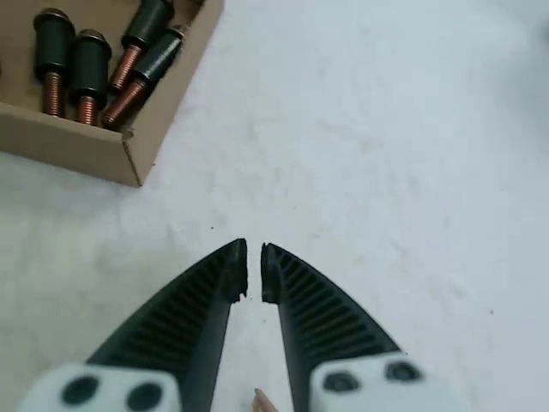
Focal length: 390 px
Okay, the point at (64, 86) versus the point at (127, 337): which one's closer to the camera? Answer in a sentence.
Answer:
I'd say the point at (127, 337).
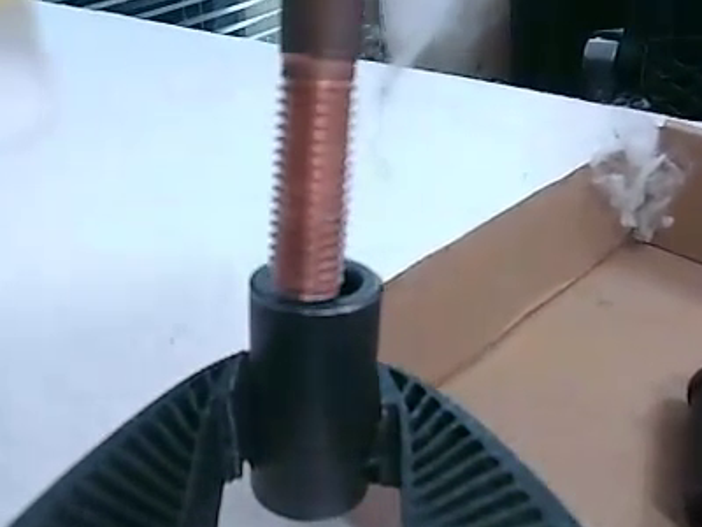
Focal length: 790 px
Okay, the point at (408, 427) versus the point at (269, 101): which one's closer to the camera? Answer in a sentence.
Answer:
I'd say the point at (408, 427).
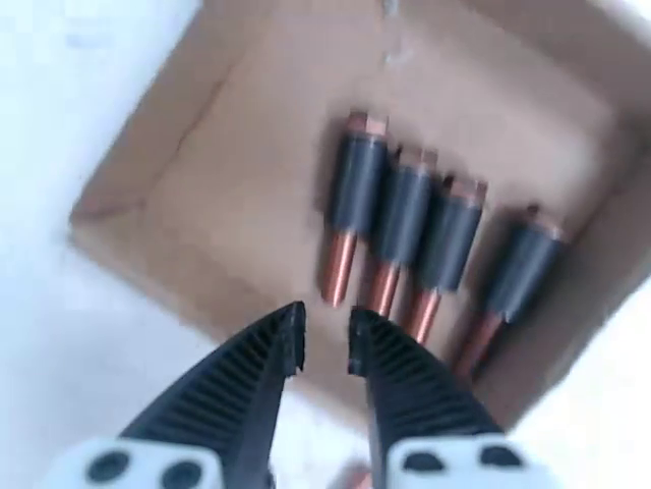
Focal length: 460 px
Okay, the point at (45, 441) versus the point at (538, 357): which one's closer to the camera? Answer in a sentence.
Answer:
I'd say the point at (538, 357).
